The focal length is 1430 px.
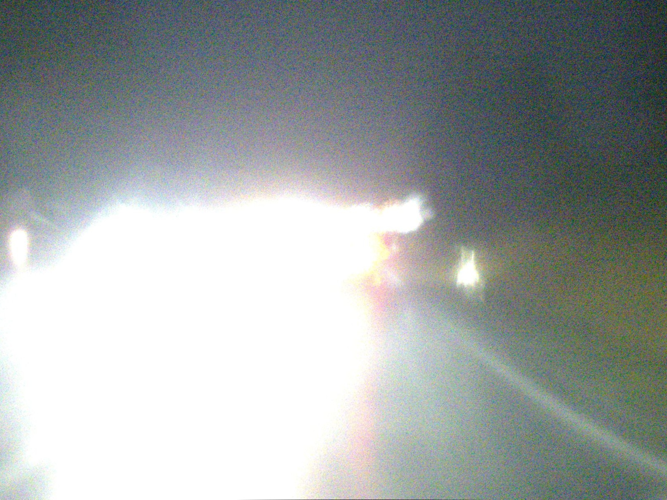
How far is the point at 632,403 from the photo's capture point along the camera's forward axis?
13.0 meters

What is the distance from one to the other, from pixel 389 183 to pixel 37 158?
42.5m

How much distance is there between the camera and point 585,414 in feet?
39.4

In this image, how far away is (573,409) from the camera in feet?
40.8

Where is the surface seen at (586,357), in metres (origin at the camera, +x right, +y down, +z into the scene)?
(3.03, 1.28, 17.06)

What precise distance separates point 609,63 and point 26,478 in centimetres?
732

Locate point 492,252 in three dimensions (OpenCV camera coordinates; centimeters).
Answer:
(334, 5, 3001)

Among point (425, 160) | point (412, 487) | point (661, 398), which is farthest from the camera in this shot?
point (425, 160)

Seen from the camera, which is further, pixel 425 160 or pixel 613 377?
pixel 425 160

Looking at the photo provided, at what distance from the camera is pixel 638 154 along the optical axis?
1380cm

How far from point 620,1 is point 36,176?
2474cm

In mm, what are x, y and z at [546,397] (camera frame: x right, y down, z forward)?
(2061, 1422, 13823)

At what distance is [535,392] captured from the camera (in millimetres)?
13866

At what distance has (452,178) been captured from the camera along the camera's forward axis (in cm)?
7696

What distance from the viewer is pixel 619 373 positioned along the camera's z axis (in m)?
15.7

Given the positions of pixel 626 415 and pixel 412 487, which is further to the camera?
pixel 626 415

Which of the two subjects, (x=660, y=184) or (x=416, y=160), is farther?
(x=416, y=160)

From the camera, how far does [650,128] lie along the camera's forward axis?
13.7 m

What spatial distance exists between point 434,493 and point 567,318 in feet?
58.2

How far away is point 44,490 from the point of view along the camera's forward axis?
8970mm

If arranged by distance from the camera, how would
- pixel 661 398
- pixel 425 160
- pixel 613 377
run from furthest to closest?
pixel 425 160
pixel 613 377
pixel 661 398

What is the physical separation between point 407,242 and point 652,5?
208 ft

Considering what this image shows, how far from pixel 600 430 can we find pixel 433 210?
2601 inches
